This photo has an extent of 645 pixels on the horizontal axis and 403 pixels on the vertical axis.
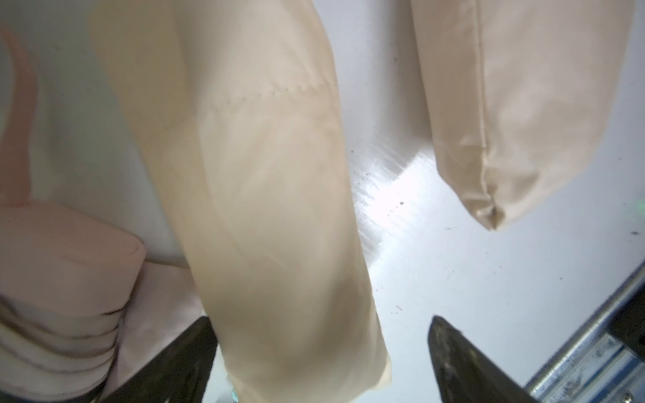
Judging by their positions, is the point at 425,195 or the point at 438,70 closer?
the point at 438,70

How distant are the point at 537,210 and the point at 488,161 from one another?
0.318ft

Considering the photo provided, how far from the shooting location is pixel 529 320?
0.518 feet

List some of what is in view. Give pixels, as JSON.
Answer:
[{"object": "narrow smooth beige fabric sleeve", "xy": [265, 209]}]

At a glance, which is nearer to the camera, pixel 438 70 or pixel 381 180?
pixel 438 70

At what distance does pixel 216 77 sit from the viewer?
6.1cm

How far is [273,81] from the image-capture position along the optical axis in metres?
0.065

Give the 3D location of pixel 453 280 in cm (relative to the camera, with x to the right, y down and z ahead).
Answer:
(8.2, 4.6, 13.9)

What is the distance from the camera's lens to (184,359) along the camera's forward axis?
2.96 inches

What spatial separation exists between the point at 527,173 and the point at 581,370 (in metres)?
0.218

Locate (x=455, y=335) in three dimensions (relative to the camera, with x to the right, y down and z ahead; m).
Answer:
(0.048, 0.045, 0.080)

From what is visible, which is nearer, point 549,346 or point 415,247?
point 415,247

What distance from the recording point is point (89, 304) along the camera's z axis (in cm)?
8.3

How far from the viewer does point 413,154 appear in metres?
0.114

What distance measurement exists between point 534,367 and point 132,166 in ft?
0.952

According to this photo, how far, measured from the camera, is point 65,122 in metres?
0.091

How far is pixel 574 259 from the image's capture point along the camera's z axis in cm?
14.8

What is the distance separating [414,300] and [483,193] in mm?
86
